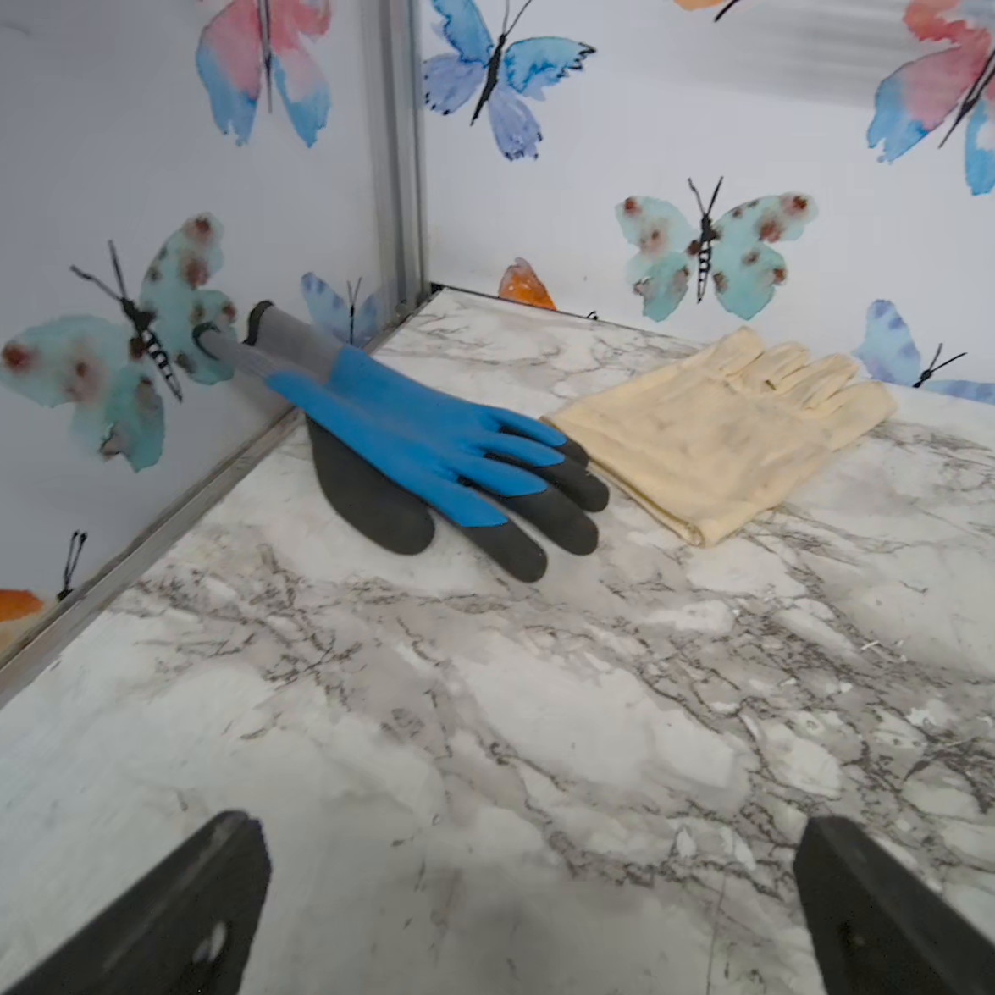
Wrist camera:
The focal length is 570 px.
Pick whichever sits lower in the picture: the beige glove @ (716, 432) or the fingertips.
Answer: the fingertips
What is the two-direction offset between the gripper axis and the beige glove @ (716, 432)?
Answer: right by 12.0 cm, down by 3.1 cm
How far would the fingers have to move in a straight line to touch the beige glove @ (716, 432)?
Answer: 31.1 cm
